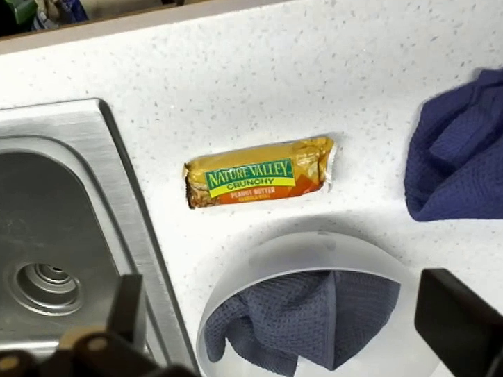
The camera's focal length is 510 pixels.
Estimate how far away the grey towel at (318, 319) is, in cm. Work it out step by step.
Real size: about 16.9 cm
Edge pixels: (205, 341), (394, 306)
Size in pixels = sqrt((394 - 205)^2 + (341 - 306)^2) = 192 px
Distance from the camera = focal length * real size / size in pixels = 510 * 16.9 / 192 = 44.9 cm
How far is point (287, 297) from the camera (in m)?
0.41
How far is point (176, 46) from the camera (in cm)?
36.0
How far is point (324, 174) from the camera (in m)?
0.39
